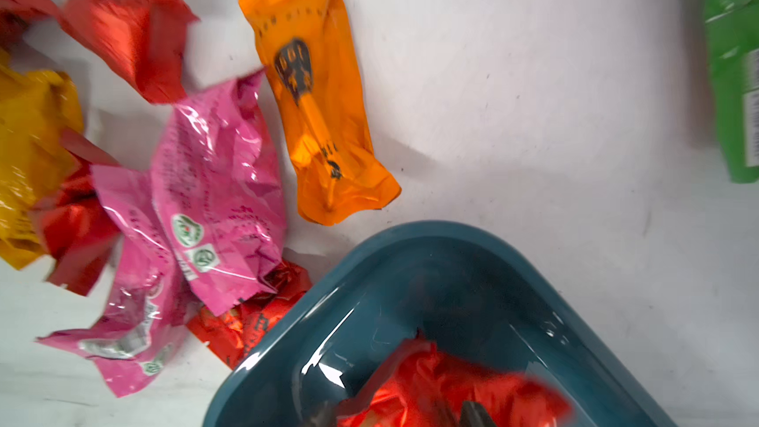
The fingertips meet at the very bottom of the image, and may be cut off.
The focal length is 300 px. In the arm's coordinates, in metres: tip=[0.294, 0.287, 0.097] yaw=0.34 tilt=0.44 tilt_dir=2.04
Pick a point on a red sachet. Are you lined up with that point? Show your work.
Red sachet: pixel (398, 421)
Going straight down, the gripper lands at: (410, 340)
Gap right in the image ≈ -0.002 m
Gap up in the image ≈ -0.007 m
Image right, in the arm's axes = (cos(yaw), sin(yaw)) = (cos(0.34), sin(0.34)) = (0.943, 0.333)
Image up, in the arm's axes = (-sin(yaw), cos(yaw)) = (-0.333, 0.943)
Move = gap right × image right + gap up × image up = -0.002 × (0.943, 0.333) + (-0.007) × (-0.333, 0.943) = (0.000, -0.007) m
Target = tip + move = (0.294, 0.287) + (0.000, -0.007) = (0.294, 0.280) m
Distance to move = √(0.000² + (-0.007)²) = 0.007 m
Lined up (within 0.02 m)? 0.007 < 0.02, so yes
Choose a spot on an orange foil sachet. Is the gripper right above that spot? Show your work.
Orange foil sachet: pixel (234, 332)
Going straight down, the gripper lands at: (410, 340)
Gap right in the image ≈ -0.095 m
Gap up in the image ≈ 0.007 m
Image right, in the arm's axes = (cos(yaw), sin(yaw)) = (cos(0.34), sin(0.34)) = (0.943, 0.333)
Image up, in the arm's axes = (-sin(yaw), cos(yaw)) = (-0.333, 0.943)
Move = gap right × image right + gap up × image up = -0.095 × (0.943, 0.333) + 0.007 × (-0.333, 0.943) = (-0.092, -0.025) m
Target = tip + move = (0.294, 0.287) + (-0.092, -0.025) = (0.202, 0.262) m
Distance to move = √((-0.092)² + (-0.025)²) = 0.095 m
Lined up (within 0.02 m)? 0.095 ≥ 0.02, so no
